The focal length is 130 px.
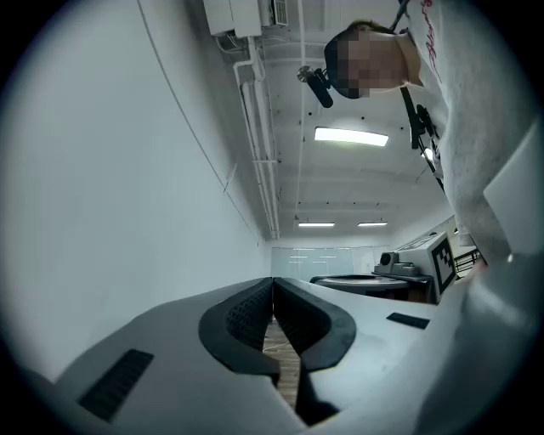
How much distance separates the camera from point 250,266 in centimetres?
272.5

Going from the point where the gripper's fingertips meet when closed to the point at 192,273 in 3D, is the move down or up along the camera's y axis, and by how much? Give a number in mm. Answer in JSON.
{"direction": "down", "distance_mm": 455}

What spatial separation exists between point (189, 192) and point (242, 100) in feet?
3.88

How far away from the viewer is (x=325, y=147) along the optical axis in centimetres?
255.6

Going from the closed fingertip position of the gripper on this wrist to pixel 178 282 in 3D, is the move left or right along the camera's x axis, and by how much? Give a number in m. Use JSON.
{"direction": "left", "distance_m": 0.737}

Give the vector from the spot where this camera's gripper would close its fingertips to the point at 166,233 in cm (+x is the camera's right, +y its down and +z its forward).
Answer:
(-74.2, 5.8, 62.7)

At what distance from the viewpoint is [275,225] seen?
3.89m

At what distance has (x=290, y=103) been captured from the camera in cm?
179.2

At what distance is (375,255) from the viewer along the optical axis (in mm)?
4253

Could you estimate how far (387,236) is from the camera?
14.814 ft

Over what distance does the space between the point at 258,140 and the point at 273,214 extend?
2041 mm

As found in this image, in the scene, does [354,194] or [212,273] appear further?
[354,194]

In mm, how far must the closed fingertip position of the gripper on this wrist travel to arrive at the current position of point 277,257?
4824

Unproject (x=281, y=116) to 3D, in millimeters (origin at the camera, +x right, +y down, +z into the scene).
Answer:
(176, -1861, 2018)

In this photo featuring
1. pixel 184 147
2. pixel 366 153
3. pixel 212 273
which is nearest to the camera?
pixel 184 147

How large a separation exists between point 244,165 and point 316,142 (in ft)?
5.34

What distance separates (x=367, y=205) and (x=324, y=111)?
3.92m

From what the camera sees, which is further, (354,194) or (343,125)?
(354,194)

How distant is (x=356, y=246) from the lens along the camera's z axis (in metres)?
4.54

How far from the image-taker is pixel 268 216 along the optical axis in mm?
3384

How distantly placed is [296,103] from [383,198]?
4.38 m

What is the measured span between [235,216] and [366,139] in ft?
7.65

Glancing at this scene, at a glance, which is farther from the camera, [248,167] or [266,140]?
[248,167]

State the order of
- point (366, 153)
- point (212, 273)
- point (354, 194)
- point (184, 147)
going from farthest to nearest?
point (354, 194) > point (366, 153) > point (212, 273) > point (184, 147)

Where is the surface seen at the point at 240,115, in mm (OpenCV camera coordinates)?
(-591, -1916, 2021)

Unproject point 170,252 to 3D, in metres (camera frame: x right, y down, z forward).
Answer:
(-0.730, 0.256, 0.762)

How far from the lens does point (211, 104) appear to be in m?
1.11
